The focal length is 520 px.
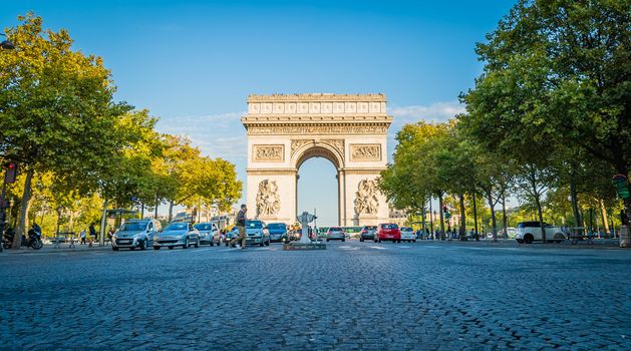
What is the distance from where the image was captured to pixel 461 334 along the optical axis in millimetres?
2922

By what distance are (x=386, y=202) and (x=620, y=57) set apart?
127ft

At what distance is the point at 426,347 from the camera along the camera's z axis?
8.54 feet

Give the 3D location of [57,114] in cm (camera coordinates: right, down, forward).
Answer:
(-1107, -261, 2242)

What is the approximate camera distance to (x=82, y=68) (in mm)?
28594

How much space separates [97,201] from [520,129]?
46.8 m

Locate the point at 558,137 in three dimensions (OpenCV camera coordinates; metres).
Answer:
(8.75, -1.36, 18.83)

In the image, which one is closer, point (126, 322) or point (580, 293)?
point (126, 322)

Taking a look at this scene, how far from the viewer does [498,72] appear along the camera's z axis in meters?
20.2

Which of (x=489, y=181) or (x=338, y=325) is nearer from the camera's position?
(x=338, y=325)

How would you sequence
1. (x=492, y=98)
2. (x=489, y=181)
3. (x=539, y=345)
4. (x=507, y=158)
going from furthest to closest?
1. (x=489, y=181)
2. (x=507, y=158)
3. (x=492, y=98)
4. (x=539, y=345)

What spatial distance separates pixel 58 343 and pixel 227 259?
31.2ft

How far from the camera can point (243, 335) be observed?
2.94 metres

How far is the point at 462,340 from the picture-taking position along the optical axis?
276cm

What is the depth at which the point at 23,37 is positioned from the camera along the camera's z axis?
88.1ft

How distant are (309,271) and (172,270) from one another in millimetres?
2455

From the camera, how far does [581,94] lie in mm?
17078

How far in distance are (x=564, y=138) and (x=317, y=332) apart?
18819mm

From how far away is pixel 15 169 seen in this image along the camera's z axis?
21.8 metres

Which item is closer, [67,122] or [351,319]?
[351,319]

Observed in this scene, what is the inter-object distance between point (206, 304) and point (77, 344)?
1.63 meters

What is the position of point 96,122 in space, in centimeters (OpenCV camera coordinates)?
(-1002, -241, 2392)

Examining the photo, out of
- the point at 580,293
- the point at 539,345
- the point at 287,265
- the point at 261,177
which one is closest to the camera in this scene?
the point at 539,345
